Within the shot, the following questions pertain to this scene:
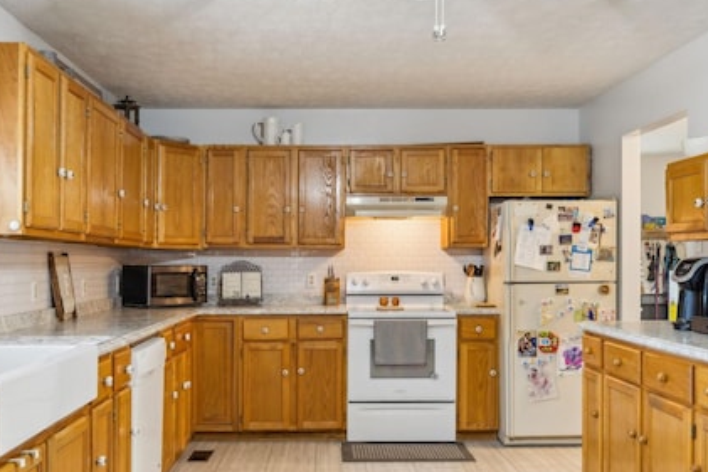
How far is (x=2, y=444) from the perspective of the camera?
60.7 inches

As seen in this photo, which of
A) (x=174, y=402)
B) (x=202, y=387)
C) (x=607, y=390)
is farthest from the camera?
(x=202, y=387)

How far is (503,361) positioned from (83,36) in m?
3.36

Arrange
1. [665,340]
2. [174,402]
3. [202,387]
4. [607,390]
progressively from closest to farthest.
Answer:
[665,340]
[607,390]
[174,402]
[202,387]

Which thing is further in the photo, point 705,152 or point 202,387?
point 202,387

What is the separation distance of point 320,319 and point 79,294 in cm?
159

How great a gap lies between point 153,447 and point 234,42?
226cm

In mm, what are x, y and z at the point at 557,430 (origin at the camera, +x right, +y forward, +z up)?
(1420, 4184, -1365)

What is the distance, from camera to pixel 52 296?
11.3 feet

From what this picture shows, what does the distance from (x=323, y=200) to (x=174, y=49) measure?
5.17 ft

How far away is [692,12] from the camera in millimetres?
3082

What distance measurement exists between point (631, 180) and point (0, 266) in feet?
12.8

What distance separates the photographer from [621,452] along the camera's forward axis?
2878mm

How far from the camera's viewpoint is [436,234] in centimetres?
493

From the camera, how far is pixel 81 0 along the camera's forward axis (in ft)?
9.67

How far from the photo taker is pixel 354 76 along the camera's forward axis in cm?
411

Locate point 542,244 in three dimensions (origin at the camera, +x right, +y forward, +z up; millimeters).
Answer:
(1313, 4246, -63)

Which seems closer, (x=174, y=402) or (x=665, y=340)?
(x=665, y=340)

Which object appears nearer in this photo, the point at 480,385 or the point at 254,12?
the point at 254,12

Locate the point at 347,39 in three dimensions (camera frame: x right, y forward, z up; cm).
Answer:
(-4, 344, 109)

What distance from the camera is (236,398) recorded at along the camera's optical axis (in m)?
4.29

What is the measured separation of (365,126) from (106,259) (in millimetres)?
2229

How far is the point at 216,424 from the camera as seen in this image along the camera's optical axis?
4.28 metres
